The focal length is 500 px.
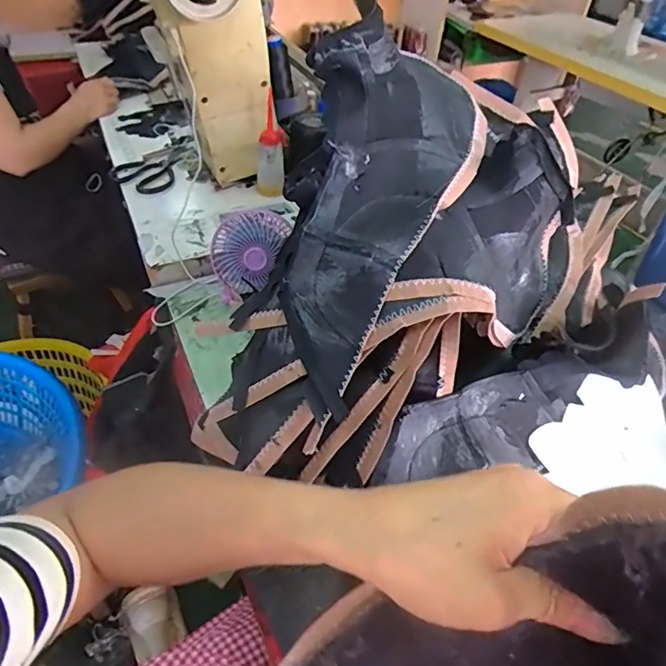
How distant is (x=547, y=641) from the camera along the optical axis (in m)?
0.20

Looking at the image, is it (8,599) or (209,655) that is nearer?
(8,599)

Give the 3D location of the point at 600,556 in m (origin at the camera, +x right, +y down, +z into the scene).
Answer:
(0.097, 0.081, 0.181)

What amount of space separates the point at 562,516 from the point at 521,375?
326 millimetres

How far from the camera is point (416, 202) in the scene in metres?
0.46

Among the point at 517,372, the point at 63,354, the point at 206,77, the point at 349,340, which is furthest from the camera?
the point at 63,354

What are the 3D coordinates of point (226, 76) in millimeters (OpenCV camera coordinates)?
(-169, -406, 788)

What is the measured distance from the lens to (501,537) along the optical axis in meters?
0.19

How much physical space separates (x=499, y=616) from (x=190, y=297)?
632 mm

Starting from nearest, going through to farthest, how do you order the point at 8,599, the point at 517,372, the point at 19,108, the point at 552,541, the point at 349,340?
the point at 552,541 → the point at 8,599 → the point at 349,340 → the point at 517,372 → the point at 19,108

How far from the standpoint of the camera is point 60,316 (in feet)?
4.27

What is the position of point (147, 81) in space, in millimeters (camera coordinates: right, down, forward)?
(-413, -560, 1112)

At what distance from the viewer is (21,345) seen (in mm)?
1171

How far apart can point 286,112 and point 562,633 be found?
913 millimetres

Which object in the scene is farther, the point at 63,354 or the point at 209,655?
the point at 63,354

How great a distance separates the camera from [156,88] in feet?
3.72

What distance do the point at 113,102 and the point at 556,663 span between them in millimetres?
1184

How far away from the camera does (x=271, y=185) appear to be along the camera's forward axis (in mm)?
899

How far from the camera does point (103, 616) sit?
104.3 cm

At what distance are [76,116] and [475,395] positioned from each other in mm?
976

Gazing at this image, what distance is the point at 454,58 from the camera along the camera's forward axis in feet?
6.78

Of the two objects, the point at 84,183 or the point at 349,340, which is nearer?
the point at 349,340

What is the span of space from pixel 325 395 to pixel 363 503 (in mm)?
206
